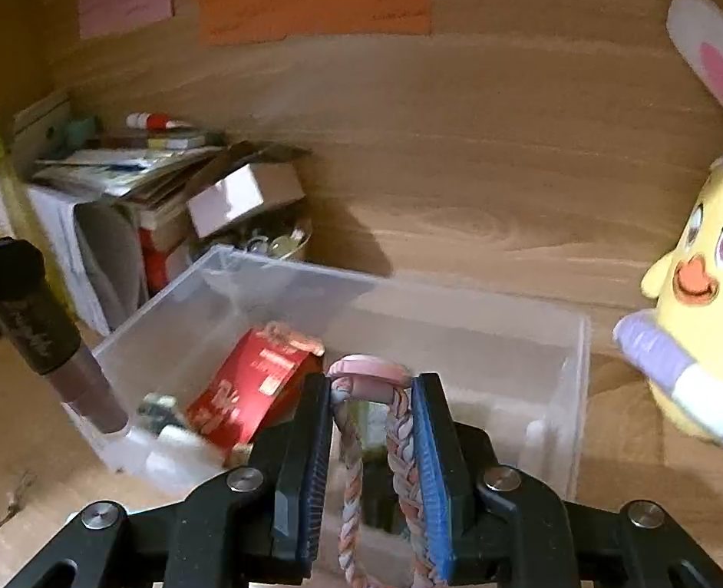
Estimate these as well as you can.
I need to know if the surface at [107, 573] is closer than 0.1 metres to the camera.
yes
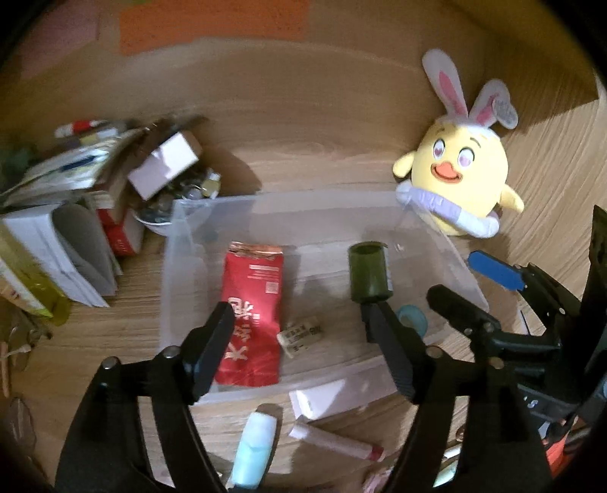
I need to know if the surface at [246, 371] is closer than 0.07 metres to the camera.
no
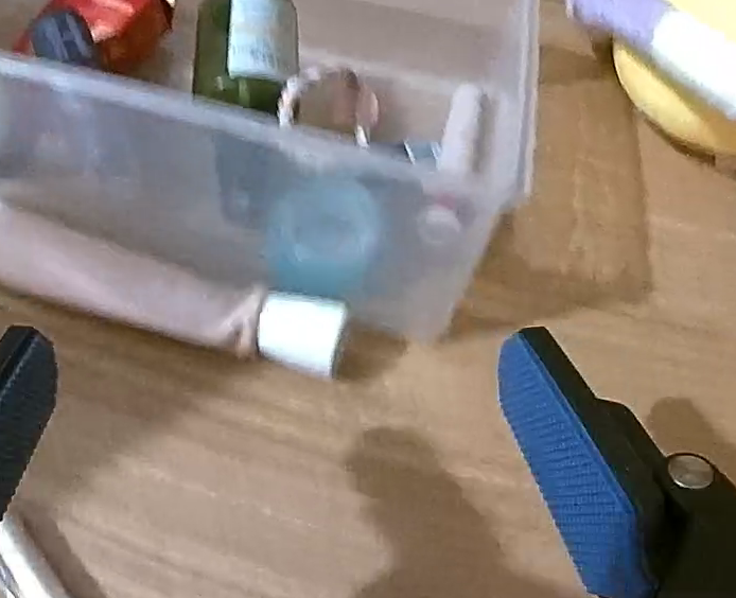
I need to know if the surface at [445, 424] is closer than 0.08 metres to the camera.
no
